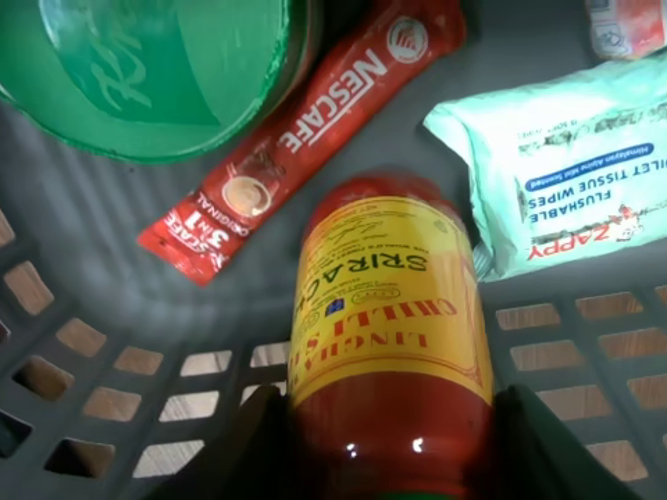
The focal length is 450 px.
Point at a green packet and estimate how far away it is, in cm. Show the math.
Position in the image: (620, 153)
Edge pixels: (602, 64), (656, 239)
Size in the image = sqrt((656 - 602)^2 + (239 - 64)^2) = 183 px
Actual size ≈ 7.1 cm
Distance = focal length * actual size / size in the image = 450 * 7.1 / 183 = 17.5 cm
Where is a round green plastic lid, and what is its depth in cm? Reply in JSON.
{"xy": [138, 77], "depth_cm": 8.9}
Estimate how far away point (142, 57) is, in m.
0.09
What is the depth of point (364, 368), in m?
0.08
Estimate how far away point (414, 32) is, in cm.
15.4
